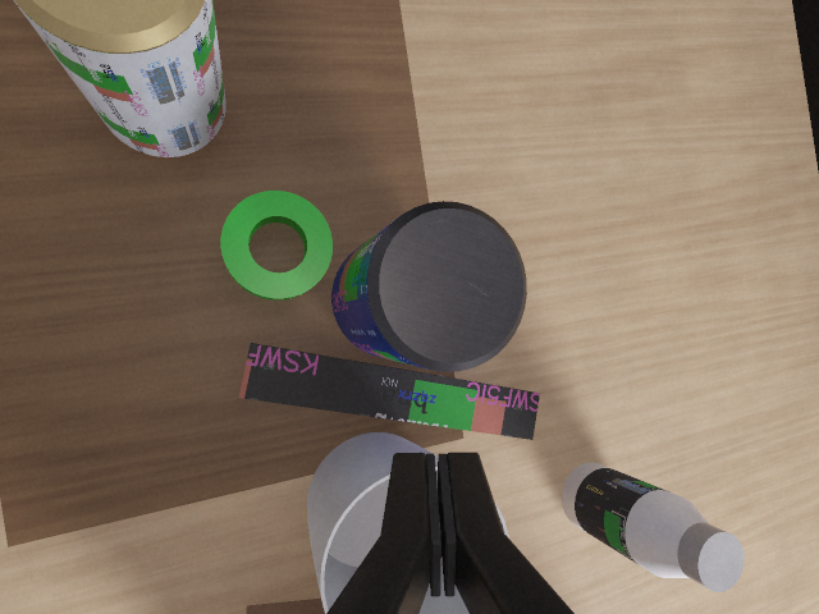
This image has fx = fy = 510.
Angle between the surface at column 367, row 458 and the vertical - 2 deg
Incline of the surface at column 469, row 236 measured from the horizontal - 0 deg
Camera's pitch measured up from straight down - 17 deg
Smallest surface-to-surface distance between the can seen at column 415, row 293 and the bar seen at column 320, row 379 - 0.5 centimeters
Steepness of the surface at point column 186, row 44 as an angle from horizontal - 90 deg
